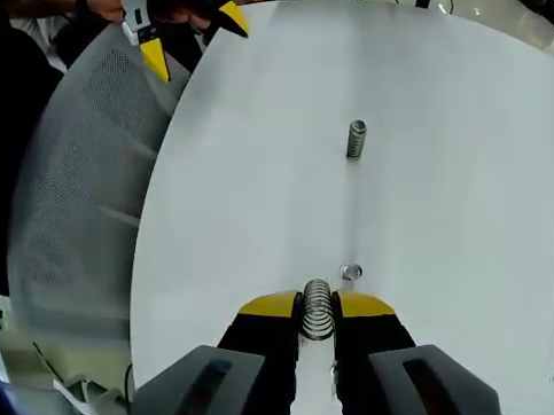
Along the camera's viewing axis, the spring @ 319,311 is 10.5 cm out.
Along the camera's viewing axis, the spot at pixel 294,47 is 31.7 cm out.
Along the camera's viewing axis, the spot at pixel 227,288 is 23.8 cm out.
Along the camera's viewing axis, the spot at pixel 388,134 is 24.8 cm out.
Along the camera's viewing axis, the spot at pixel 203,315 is 23.5 cm out.
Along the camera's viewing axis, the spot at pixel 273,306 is 9.9 cm out.
